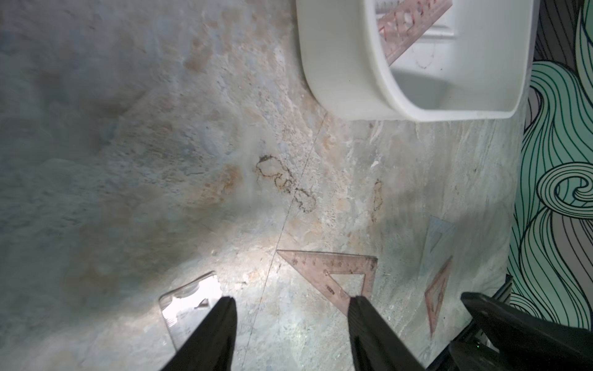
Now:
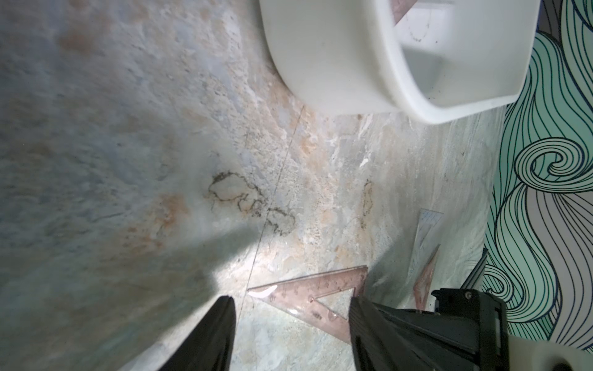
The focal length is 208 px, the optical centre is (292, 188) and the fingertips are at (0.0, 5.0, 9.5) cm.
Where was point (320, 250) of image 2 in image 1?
[335, 232]
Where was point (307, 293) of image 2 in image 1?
[323, 267]
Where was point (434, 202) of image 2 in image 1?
[444, 211]
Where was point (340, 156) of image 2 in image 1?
[354, 156]
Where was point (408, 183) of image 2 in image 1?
[417, 189]
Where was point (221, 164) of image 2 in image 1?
[265, 149]
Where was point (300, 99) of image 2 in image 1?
[323, 107]
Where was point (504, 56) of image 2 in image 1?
[501, 80]
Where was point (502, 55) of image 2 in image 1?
[499, 79]
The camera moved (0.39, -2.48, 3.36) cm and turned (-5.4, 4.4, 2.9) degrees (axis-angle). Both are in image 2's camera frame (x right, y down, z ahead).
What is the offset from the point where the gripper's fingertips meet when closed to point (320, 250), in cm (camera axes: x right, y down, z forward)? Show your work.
In image 1: (335, 232)
Lens distortion: small
Without the rotation = (335, 232) rotated by (5.4, -4.4, -2.9) degrees = (320, 210)
Shift in y = 210 - 250 = -40 px
Pixels from centre = 210 - 188 = 22 px
Depth = (focal length * move down - pixels from centre * move ahead) / shift = (208 * (-2.48) - 22 * 3.36) / (-40) = (-515.84 - 73.92) / (-40) = -589.76 / (-40) = 14.7 cm
Right of the camera ~ 2.0 cm
Down from the camera ~ 4.1 cm
Offset = (right, down, depth) - fingertips = (2.0, 4.1, 14.7) - (0.0, 5.0, 9.5) = (2.0, -0.9, 5.2) cm
Would the fingertips close on that exact spot? no
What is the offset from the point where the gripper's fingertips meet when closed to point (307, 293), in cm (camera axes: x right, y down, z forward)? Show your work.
In image 1: (323, 267)
Lens distortion: small
Without the rotation = (323, 267) rotated by (5.4, -4.4, -2.9) degrees = (309, 244)
Shift in y = 244 - 293 = -49 px
Pixels from centre = 244 - 188 = 56 px
Depth = (focal length * move down - pixels from centre * move ahead) / shift = (208 * (-2.48) - 56 * 3.36) / (-49) = (-515.84 - 188.16) / (-49) = -704 / (-49) = 14.4 cm
Right of the camera ~ 1.1 cm
Down from the camera ~ 6.8 cm
Offset = (right, down, depth) - fingertips = (1.1, 6.8, 14.4) - (0.0, 5.0, 9.5) = (1.1, 1.8, 4.9) cm
Would the fingertips close on that exact spot? no
